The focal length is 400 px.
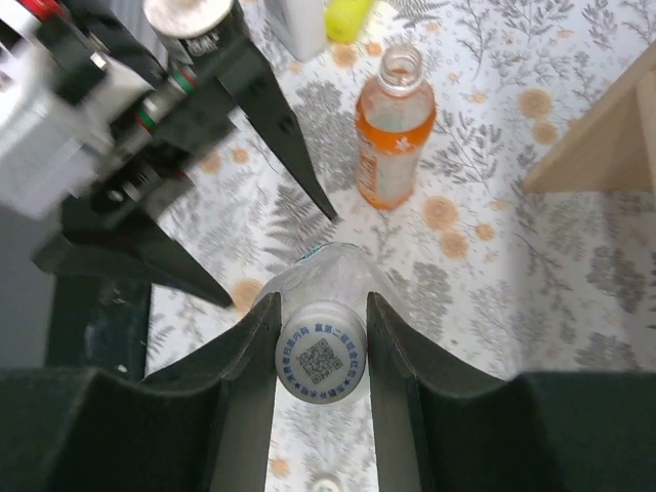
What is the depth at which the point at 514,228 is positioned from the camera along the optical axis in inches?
17.68

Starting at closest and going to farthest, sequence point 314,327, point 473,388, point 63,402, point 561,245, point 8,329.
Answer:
point 63,402 → point 473,388 → point 314,327 → point 561,245 → point 8,329

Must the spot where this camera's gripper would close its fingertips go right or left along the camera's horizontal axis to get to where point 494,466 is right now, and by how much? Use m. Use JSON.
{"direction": "right", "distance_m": 0.019}

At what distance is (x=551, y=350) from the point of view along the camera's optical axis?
41.7 cm

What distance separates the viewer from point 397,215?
1.524 ft

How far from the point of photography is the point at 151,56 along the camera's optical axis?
21.3 centimetres

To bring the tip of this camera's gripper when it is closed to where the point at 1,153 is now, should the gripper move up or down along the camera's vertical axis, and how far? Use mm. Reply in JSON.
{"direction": "up", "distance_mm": 49}

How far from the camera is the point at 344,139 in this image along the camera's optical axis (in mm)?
492

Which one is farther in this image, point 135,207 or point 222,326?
point 222,326

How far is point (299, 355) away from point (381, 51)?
0.49m

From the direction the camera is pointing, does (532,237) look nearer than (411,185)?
No

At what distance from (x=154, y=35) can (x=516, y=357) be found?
616 millimetres

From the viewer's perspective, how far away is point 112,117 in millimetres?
178

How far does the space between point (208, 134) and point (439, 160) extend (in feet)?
1.06

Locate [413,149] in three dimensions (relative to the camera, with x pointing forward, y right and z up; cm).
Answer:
(31.7, 6.7, 8.0)

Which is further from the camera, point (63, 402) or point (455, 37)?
point (455, 37)

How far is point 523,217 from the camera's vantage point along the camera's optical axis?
45.1 cm

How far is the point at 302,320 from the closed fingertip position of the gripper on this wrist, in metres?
0.03

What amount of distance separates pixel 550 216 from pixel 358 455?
33.3cm

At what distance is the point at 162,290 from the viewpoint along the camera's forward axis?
1.537 ft

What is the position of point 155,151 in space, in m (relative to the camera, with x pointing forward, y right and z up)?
(0.220, -0.095, 0.055)

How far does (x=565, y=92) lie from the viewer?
48.1cm

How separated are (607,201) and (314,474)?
0.43 meters

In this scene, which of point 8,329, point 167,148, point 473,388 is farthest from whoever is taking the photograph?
point 8,329

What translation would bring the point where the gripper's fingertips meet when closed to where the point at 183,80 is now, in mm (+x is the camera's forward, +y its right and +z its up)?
(40, -67, 99)

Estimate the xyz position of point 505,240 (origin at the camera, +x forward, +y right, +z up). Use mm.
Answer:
(447, 198, 11)

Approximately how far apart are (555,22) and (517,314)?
0.38 metres
